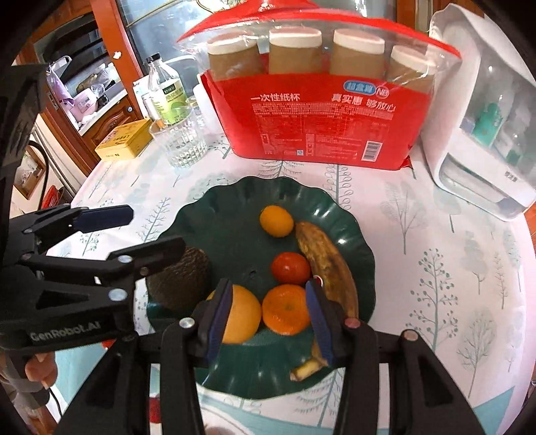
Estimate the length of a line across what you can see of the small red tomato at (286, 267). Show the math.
Physical size ≈ 3.6 cm
Edges: (271, 266), (310, 269)
Size in the image = sqrt((310 - 271)^2 + (269 - 266)^2) = 39 px
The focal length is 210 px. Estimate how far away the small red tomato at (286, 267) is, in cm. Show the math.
Depth = focal length * physical size / size in the image = 210 * 3.6 / 39 = 19.4 cm
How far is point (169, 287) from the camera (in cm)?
16.0
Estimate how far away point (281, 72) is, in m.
0.166
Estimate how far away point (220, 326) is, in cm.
8.2
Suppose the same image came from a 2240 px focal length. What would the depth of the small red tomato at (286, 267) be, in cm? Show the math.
Depth = focal length * physical size / size in the image = 2240 * 3.6 / 39 = 206.8 cm
